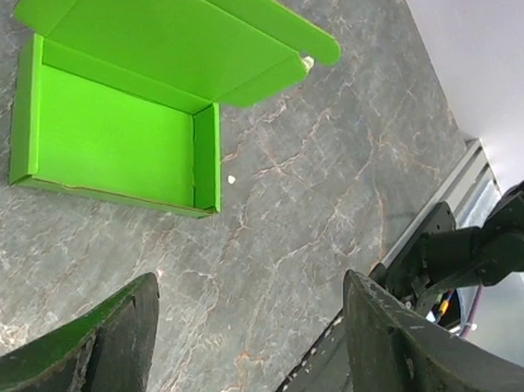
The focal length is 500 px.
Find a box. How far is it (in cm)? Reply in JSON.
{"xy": [151, 37], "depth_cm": 26.8}
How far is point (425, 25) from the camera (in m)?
0.70
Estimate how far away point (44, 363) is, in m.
0.08
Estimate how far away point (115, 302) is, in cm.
11.7
